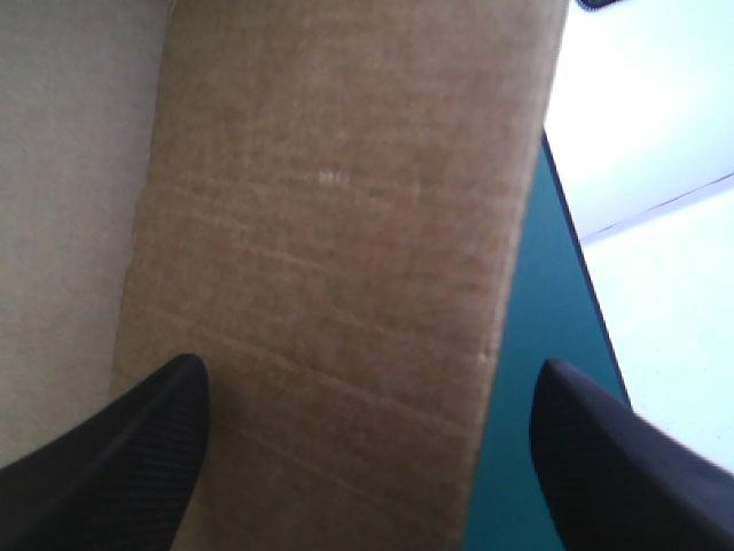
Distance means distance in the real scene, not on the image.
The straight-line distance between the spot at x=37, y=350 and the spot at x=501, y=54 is 0.170m.
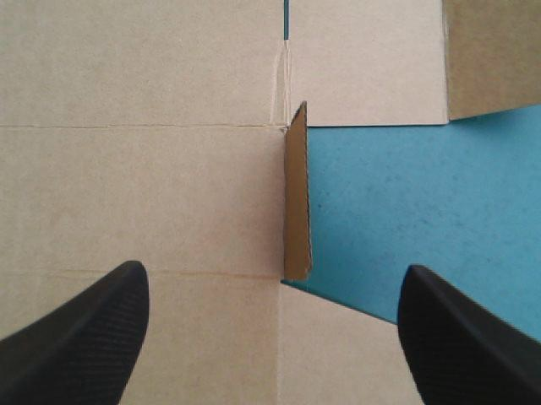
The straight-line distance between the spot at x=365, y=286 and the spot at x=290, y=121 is 0.119m.
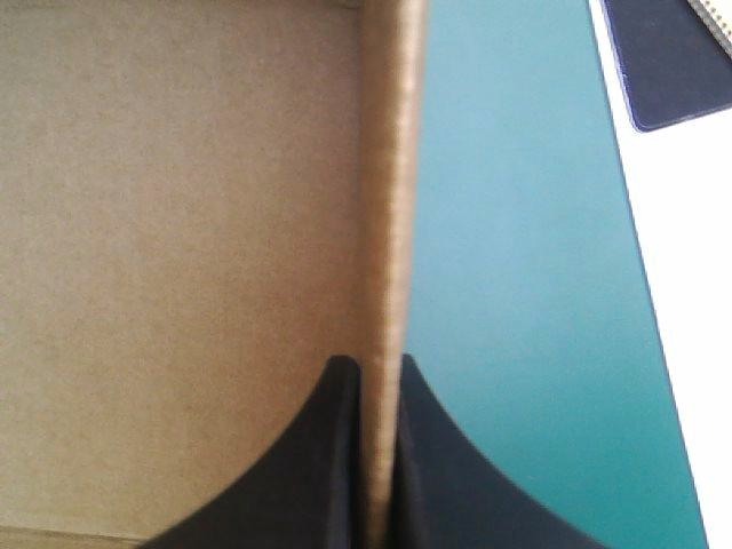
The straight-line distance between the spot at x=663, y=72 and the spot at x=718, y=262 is 0.100m.
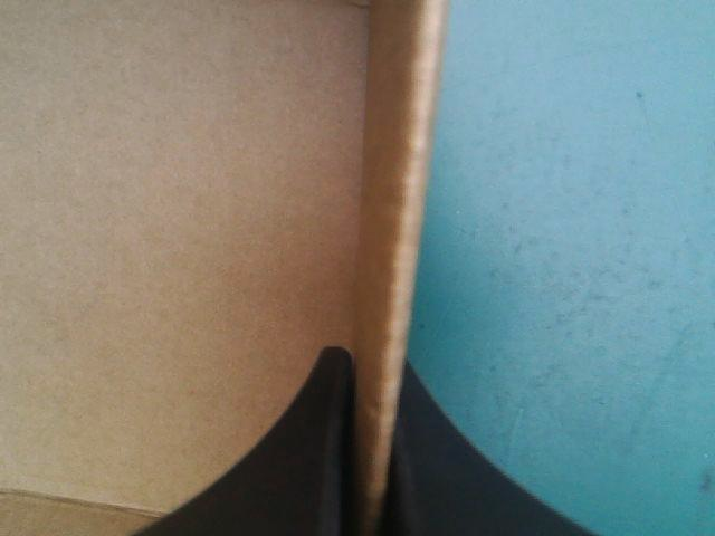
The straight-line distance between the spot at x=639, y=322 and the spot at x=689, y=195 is 0.050m.
